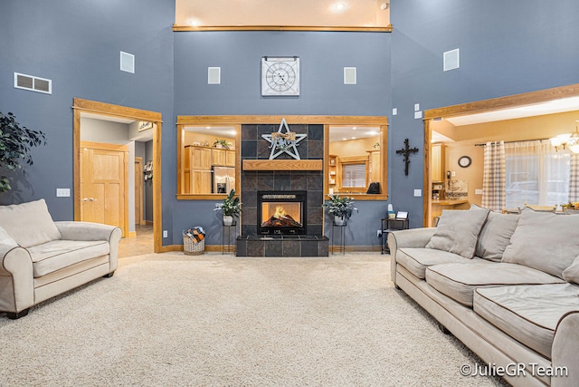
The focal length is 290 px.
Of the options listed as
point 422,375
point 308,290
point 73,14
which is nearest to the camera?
point 422,375

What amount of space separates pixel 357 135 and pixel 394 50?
13.5 ft

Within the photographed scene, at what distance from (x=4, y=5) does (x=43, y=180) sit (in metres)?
2.25

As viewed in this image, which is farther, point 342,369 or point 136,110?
point 136,110

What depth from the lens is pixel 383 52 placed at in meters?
5.19

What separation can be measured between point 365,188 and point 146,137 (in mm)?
6576

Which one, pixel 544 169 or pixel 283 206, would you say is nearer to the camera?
pixel 283 206

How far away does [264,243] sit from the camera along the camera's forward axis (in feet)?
15.5

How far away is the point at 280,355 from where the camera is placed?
1943 millimetres

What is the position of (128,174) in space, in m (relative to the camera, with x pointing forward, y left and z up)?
(6.60, 3.65, 0.43)

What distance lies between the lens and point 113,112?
452 centimetres

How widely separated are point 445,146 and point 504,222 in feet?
21.2

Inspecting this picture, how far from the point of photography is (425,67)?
4.83 m

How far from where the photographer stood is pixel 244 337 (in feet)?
7.14

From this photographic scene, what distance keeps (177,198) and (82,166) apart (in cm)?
242

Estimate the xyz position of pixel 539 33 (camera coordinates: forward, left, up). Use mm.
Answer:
(3898, -3338, 2125)

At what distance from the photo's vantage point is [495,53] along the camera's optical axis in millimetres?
4207

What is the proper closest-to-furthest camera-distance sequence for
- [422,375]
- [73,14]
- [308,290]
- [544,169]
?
[422,375] < [308,290] < [73,14] < [544,169]

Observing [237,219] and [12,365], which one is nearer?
[12,365]

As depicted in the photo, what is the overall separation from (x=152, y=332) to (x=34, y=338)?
835 mm

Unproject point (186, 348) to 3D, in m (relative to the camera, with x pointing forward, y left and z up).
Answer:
(2.02, 0.71, -1.07)

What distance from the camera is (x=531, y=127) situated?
7012mm

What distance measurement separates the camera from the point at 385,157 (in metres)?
5.20
